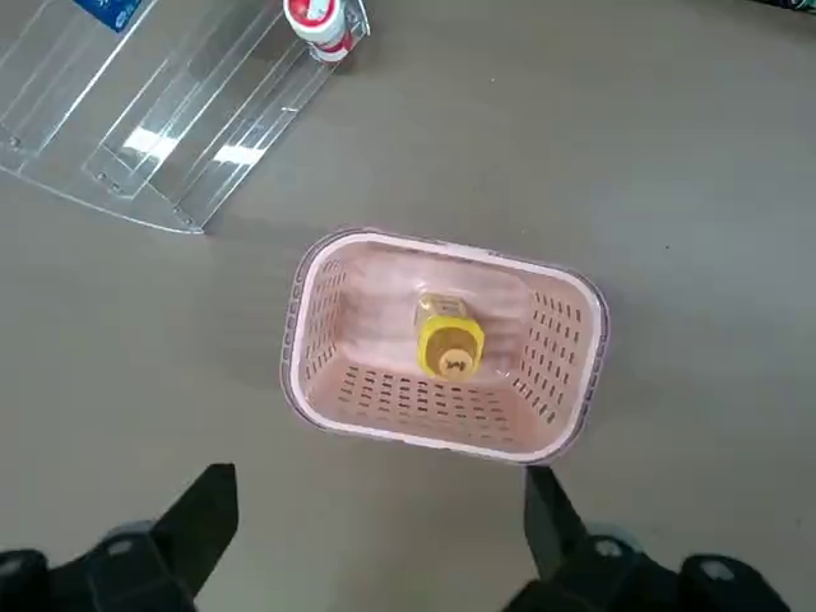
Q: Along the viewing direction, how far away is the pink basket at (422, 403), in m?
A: 0.534 m
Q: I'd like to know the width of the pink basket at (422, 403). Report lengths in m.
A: 0.191 m
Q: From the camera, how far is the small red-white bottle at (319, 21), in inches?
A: 18.4 in
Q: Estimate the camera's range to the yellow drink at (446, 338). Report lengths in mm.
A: 448 mm
